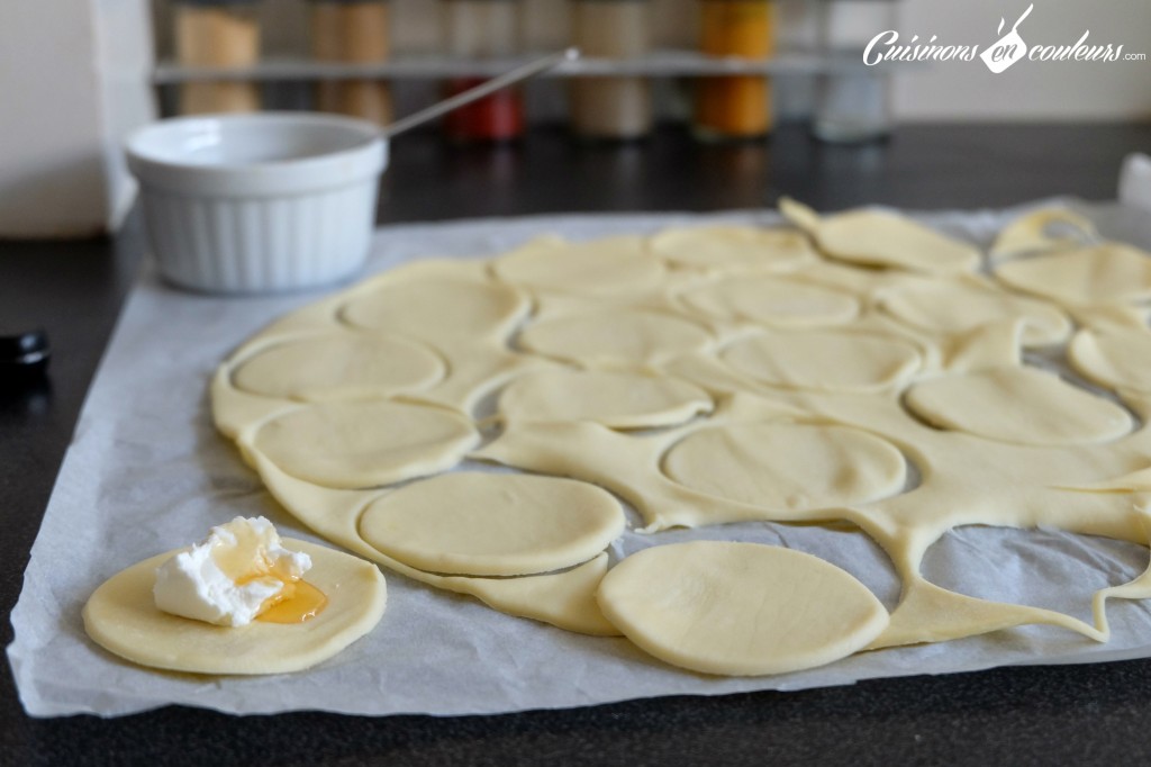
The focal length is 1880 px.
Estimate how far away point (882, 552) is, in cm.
53.2
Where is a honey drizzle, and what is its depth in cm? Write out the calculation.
Location: (293, 604)
Endpoints: (255, 616), (326, 595)
Apparent size = sqrt((326 - 255)**2 + (616 - 595)**2) = 74 px
Actual size ~ 1.9 cm
Distance from the camera = focal length * actual size / apparent size = 1880 * 1.9 / 74 = 48.3 cm
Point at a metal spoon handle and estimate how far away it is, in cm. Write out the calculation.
Location: (481, 90)
Endpoints: (382, 132), (578, 48)
Apparent size = sqrt((578 - 382)**2 + (132 - 48)**2) = 213 px
Actual size ~ 8.2 cm
Distance from the camera = focal length * actual size / apparent size = 1880 * 8.2 / 213 = 72.4 cm
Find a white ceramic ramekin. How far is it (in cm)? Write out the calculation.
Location: (257, 199)
Endpoints: (143, 199), (375, 197)
Apparent size = sqrt((375 - 143)**2 + (199 - 197)**2) = 232 px
Actual size ~ 8.8 cm
Distance from the camera = focal length * actual size / apparent size = 1880 * 8.8 / 232 = 71.3 cm
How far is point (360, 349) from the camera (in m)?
0.657
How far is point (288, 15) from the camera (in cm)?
96.0
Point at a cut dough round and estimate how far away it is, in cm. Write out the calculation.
Location: (241, 644)
Endpoints: (89, 633), (383, 608)
Apparent size = sqrt((383 - 89)**2 + (633 - 608)**2) = 295 px
Actual size ~ 7.6 cm
Distance from the camera = focal length * actual size / apparent size = 1880 * 7.6 / 295 = 48.4 cm
